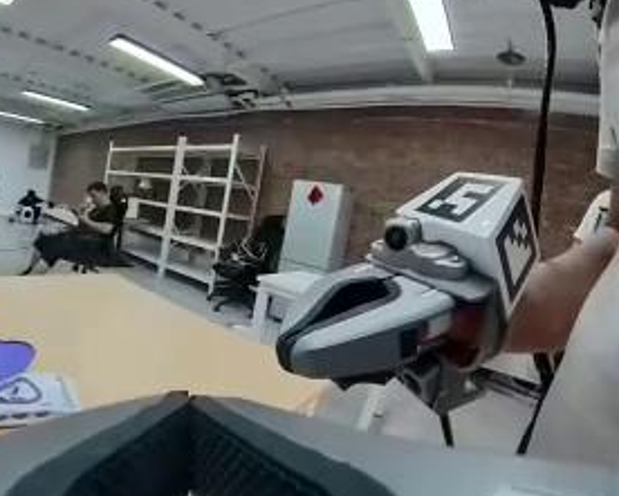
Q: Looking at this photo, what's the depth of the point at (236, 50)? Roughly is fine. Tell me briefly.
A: About 3.5 m from the camera.
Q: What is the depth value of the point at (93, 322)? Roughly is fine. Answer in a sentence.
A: It's about 0.8 m away.
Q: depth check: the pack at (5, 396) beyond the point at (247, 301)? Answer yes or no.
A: no
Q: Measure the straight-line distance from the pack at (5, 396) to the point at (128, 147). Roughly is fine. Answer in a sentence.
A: The distance is about 6.1 m.
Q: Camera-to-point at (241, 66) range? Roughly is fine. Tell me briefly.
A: Close to 3.7 m.
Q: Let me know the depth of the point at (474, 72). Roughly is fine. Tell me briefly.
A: 3.4 m, roughly.
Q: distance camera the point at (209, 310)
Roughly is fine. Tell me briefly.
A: Somewhere near 3.6 m.
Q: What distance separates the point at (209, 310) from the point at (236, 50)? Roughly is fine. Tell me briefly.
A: 3.0 m or so.
